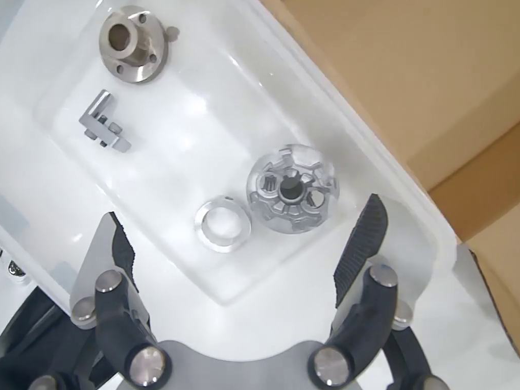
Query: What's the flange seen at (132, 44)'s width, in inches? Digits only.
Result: 2.1
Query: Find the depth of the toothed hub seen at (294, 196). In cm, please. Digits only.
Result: 16.8
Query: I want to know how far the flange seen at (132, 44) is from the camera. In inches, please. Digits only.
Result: 7.2
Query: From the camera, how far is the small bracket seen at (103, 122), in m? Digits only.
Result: 0.213
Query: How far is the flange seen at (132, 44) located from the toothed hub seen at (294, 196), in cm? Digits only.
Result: 17.0
